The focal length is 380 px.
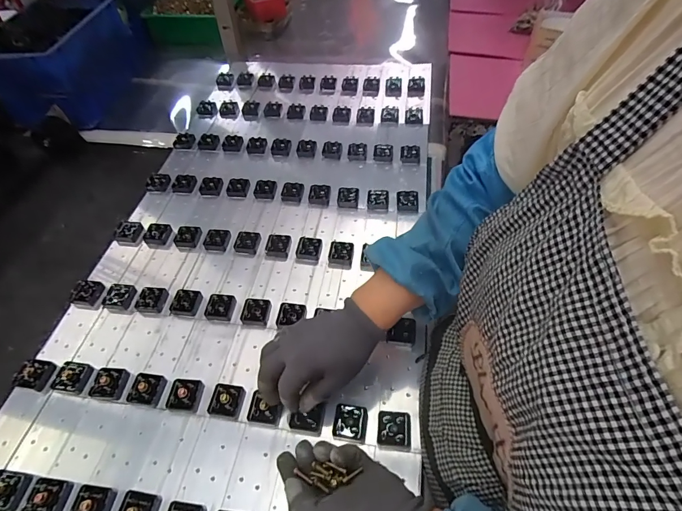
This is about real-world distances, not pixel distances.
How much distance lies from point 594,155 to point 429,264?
18.7 centimetres

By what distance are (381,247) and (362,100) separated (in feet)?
1.84

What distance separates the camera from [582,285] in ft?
0.62

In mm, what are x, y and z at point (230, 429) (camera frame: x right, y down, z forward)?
(-128, 202, 438)

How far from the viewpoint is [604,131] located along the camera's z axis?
19.8cm

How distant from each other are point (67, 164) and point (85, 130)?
0.428ft

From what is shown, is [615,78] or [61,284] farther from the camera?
[61,284]

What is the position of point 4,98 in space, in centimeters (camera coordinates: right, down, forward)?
(-73.6, -34.4, 82.9)

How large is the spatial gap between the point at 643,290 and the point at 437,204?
23.6cm

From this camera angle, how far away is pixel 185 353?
1.637ft

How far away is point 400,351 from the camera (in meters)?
0.48

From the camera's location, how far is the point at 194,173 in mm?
724

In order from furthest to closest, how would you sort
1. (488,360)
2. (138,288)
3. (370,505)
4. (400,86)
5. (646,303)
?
1. (400,86)
2. (138,288)
3. (370,505)
4. (488,360)
5. (646,303)

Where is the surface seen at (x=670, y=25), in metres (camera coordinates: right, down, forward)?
(0.158, -0.110, 0.182)

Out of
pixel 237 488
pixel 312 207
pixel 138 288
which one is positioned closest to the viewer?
pixel 237 488

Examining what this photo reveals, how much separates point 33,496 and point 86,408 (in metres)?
0.10

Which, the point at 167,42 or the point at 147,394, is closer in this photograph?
the point at 147,394

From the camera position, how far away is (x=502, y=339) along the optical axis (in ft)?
0.76

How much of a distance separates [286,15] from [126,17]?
17.74 inches

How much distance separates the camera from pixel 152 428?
44.4 cm

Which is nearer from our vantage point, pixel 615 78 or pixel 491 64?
pixel 615 78

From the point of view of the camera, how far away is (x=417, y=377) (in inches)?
18.05

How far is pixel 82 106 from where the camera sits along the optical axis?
84.0 centimetres
